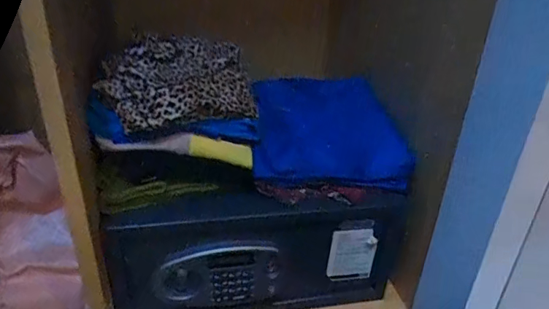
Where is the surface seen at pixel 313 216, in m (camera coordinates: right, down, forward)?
(0.051, 0.081, 0.610)

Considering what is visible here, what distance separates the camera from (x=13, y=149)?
0.60 m

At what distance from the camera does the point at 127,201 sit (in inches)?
22.13

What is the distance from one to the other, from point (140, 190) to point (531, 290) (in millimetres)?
506

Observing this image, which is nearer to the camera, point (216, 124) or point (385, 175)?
point (216, 124)

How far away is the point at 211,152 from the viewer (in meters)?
0.58

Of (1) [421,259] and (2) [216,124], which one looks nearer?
(2) [216,124]

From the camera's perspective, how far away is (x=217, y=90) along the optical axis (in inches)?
21.82

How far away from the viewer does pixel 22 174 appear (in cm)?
62.1

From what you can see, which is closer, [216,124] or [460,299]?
[216,124]

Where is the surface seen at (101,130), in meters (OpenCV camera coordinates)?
(-0.199, -0.027, 0.536)

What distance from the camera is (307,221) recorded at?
61.3 centimetres

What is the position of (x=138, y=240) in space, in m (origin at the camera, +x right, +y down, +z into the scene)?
(-0.167, 0.106, 0.575)

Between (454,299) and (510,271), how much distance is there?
3.83 inches

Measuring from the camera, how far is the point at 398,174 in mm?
617

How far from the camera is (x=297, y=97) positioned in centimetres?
64.0

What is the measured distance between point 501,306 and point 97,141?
548 millimetres

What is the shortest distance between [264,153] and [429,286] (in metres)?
0.30

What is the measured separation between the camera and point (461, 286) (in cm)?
63.2

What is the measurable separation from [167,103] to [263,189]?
16.6 cm

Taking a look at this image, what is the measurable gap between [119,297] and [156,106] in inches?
10.08
